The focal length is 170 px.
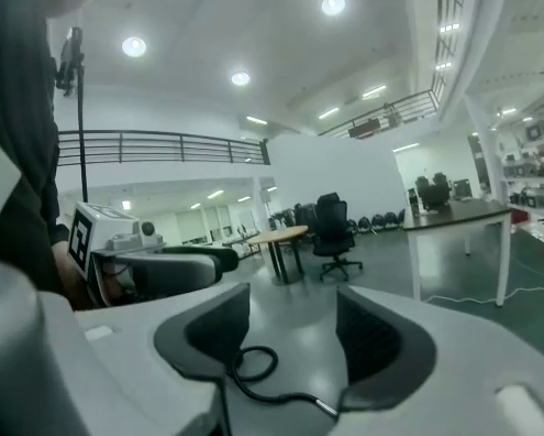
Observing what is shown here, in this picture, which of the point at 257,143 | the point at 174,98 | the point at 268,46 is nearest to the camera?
the point at 268,46

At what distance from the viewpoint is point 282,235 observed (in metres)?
2.316

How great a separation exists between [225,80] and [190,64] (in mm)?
1091

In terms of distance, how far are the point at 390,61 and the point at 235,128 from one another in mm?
5855

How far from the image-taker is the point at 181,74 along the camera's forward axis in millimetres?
3116

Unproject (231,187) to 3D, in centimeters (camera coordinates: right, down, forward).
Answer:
(-132.0, -95.6, 526.5)

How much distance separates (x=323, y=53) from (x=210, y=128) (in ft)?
12.947

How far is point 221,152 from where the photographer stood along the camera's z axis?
444.9 centimetres

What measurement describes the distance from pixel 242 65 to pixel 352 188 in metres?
4.417

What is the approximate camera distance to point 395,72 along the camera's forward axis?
3399 millimetres

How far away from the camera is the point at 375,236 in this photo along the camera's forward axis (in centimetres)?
337.2

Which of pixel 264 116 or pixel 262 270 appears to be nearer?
pixel 262 270

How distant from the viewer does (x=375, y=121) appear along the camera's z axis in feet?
14.204

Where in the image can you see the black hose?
(250, 366)

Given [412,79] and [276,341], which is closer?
[276,341]

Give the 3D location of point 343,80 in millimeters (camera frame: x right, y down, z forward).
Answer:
(2477, -4944, 4474)

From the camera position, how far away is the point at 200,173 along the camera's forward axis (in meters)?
3.937

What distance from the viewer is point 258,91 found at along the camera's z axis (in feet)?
14.631
